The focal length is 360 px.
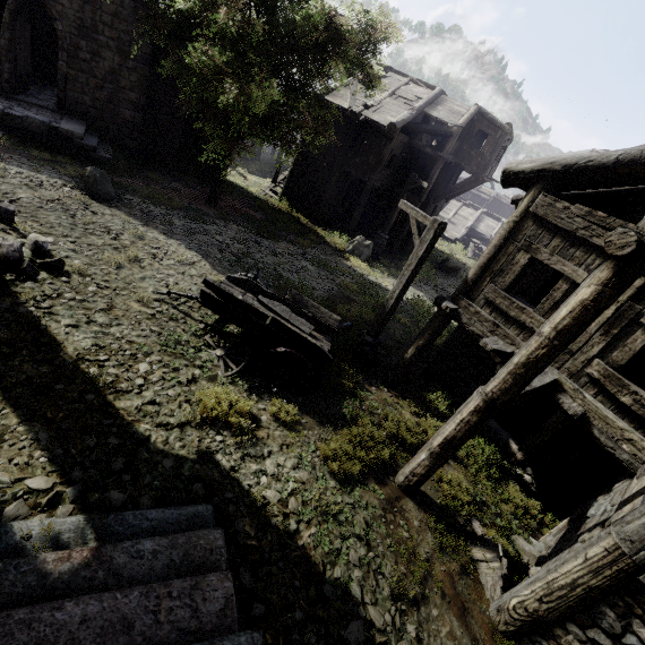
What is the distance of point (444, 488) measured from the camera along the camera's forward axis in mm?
7347

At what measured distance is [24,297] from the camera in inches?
254

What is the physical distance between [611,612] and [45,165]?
18226mm

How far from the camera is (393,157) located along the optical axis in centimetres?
2121

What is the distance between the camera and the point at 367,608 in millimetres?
4755

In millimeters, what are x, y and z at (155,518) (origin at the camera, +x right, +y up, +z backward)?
(-1963, -2292, -4304)

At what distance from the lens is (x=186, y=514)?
4.49m

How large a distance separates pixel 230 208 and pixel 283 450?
571 inches

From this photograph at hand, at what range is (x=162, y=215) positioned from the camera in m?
13.1

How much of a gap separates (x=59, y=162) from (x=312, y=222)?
13.0m

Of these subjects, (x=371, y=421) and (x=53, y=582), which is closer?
(x=53, y=582)

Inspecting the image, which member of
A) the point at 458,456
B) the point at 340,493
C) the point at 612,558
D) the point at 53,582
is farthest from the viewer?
the point at 458,456

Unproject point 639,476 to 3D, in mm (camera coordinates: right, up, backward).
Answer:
(4921, -2381, -5771)

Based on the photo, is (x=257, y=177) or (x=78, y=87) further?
(x=257, y=177)

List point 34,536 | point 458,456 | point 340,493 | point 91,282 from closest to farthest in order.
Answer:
point 34,536 → point 340,493 → point 91,282 → point 458,456

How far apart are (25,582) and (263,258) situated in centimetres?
1158

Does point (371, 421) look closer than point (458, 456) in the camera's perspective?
Yes

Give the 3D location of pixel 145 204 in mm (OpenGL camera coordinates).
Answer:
(-6704, 4501, -13455)

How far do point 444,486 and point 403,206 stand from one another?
6.57 m

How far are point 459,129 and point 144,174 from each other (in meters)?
16.8

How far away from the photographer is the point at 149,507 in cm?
448

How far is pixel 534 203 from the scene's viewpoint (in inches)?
286

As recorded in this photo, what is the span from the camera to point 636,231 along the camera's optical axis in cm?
418
